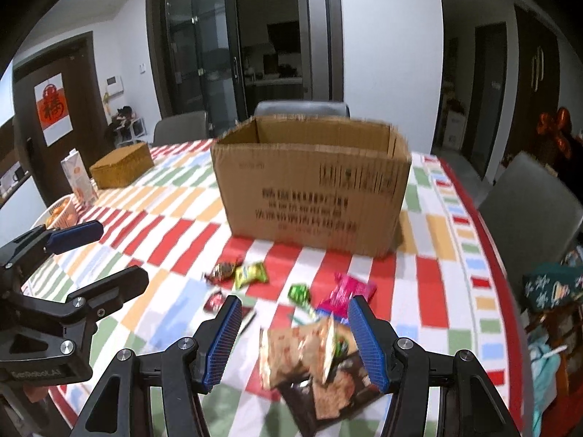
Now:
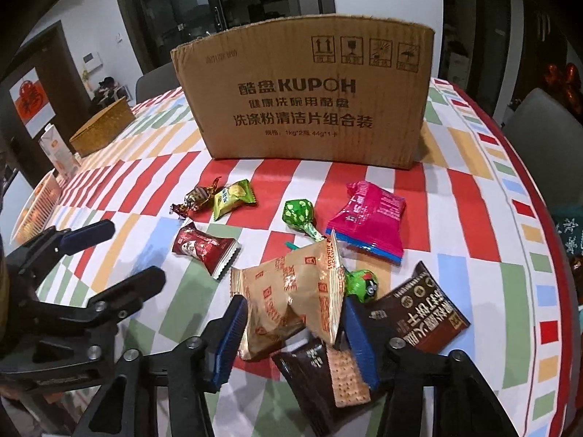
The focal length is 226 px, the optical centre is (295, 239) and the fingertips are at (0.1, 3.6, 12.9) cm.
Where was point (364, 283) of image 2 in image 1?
[339, 343]
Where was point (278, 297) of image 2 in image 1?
[294, 353]
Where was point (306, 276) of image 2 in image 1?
[312, 342]
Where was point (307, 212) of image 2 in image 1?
[305, 293]
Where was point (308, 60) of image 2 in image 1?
[316, 181]
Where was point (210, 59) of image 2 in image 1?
[243, 165]
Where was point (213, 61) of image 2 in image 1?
[245, 168]
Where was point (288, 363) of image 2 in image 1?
[287, 391]
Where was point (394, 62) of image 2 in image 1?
[377, 189]
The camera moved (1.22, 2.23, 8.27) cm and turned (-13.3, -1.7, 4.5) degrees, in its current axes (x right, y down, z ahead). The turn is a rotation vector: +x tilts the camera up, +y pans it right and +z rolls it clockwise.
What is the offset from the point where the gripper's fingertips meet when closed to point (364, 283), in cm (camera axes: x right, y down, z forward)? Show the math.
Match in image 1: (339, 343)
Lens distortion: too large to triangulate
Depth ≈ 12.9 cm
Right of the camera ≈ 4.2 cm
Down from the camera ≈ 2.7 cm
Offset = (right, down, depth) − fingertips = (4.2, 2.7, 12.9) − (0.1, 3.6, 12.9) = (4.1, -0.9, 0.0) cm
Is that point where the fingertips would close? maybe
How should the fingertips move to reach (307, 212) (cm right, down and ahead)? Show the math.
Match in image 1: (305, 293)
Lens distortion: too large to triangulate
Depth ≈ 17.1 cm
Right of the camera = (x − centre x) × depth / focal length = (307 − 295) × 17.1 / 226 = 0.9 cm
Down from the camera = (y − centre y) × depth / focal length = (212 − 239) × 17.1 / 226 = -2.0 cm
Offset = (right, down, depth) − fingertips = (0.9, -2.0, 17.1) − (0.1, 3.6, 12.9) = (0.8, -5.6, 4.2) cm
Is that point where the fingertips would close? no
